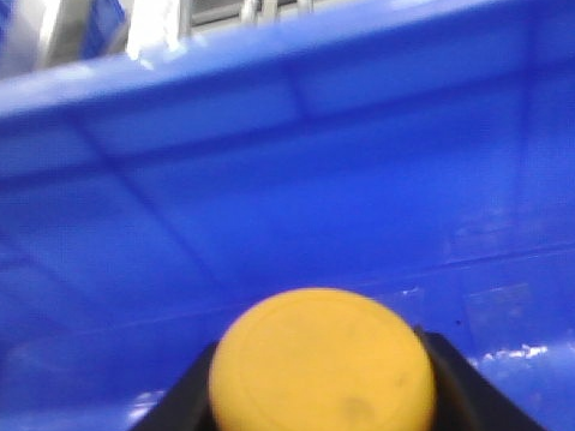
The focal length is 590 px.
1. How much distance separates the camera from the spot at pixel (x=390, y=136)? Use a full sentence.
In this image, the depth of the spot at pixel (x=390, y=136) is roughly 7.5 in.
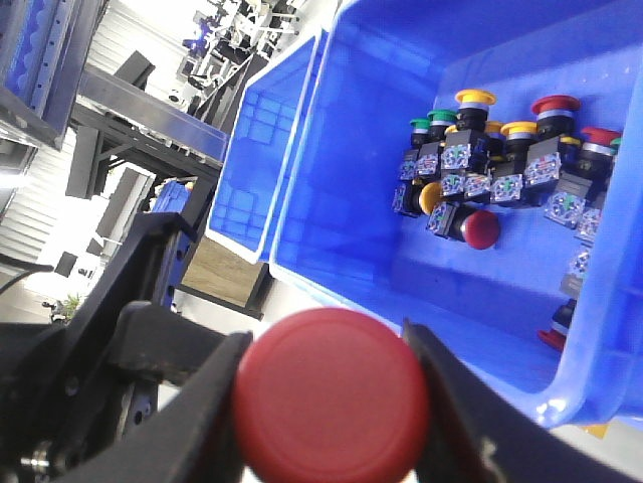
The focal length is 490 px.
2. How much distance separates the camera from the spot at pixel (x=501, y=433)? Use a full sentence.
In this image, the depth of the spot at pixel (x=501, y=433) is roughly 2.8 in.
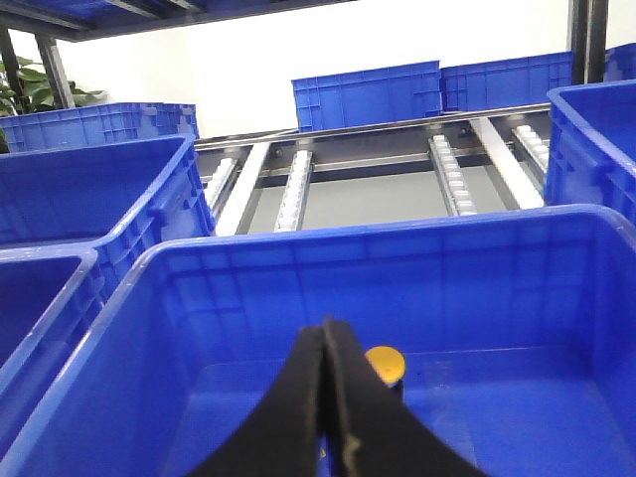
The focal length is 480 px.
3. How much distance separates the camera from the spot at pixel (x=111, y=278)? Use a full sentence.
In this image, the depth of the spot at pixel (x=111, y=278) is roughly 19.6 in.
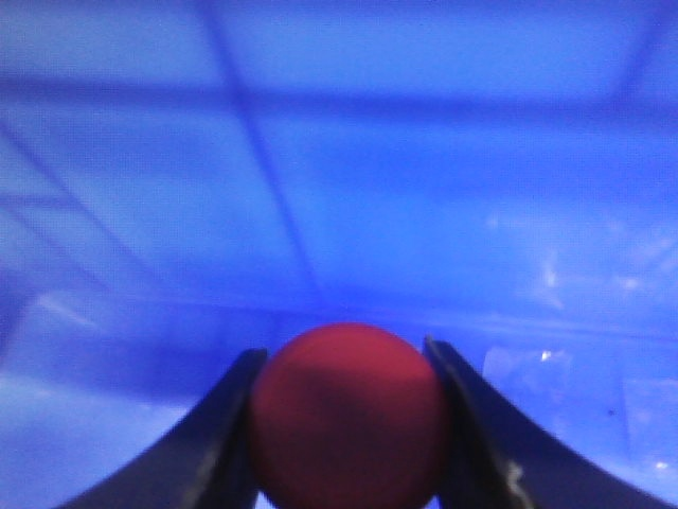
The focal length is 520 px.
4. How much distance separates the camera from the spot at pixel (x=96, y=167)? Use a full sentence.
In this image, the depth of the spot at pixel (x=96, y=167) is roughly 5.3 in.
